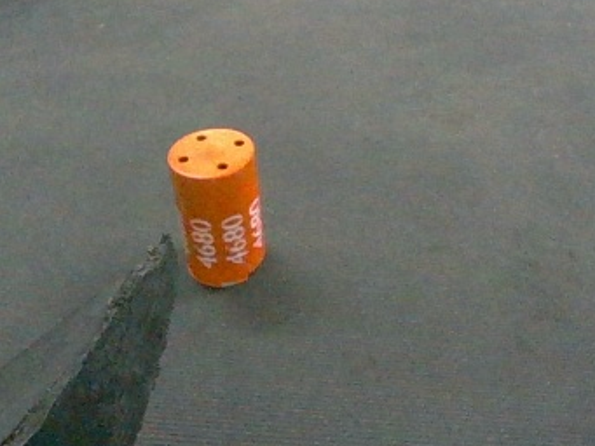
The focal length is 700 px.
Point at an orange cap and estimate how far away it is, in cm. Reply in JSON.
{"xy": [218, 204], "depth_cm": 36.3}
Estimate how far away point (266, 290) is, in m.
0.395
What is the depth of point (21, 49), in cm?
65.8
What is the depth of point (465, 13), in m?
0.764
